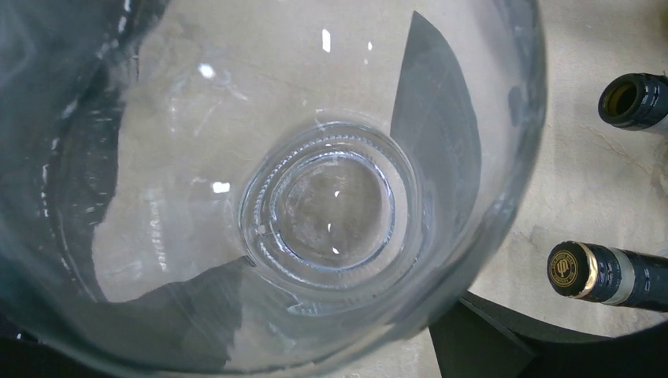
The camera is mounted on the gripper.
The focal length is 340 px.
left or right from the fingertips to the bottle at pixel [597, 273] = right
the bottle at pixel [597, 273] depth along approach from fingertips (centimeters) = 0.6
